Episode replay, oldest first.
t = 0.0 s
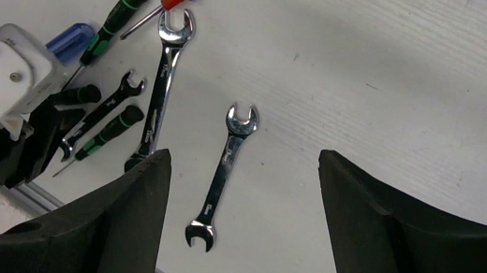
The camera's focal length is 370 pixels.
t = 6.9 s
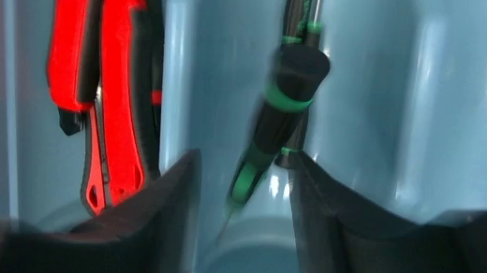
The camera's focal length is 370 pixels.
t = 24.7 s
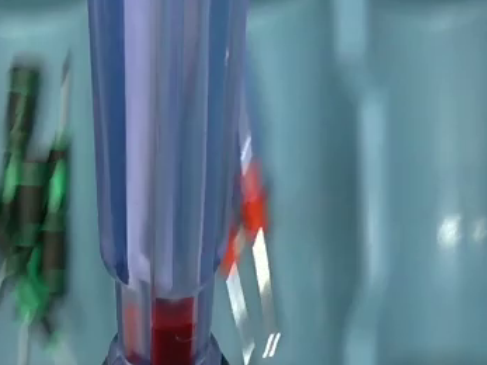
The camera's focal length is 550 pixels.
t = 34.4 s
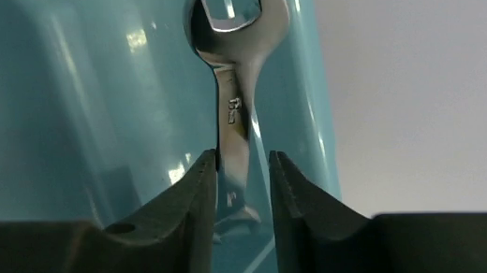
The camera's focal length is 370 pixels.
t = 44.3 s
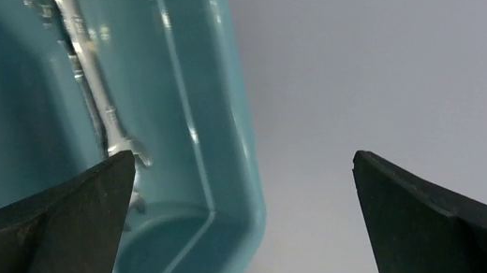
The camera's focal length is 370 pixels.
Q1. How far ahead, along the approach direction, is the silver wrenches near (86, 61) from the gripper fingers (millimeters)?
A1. 108 mm

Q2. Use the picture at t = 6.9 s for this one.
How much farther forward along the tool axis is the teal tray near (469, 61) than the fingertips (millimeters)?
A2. 84 mm

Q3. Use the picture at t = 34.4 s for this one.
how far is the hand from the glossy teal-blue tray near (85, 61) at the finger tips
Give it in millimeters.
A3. 69 mm

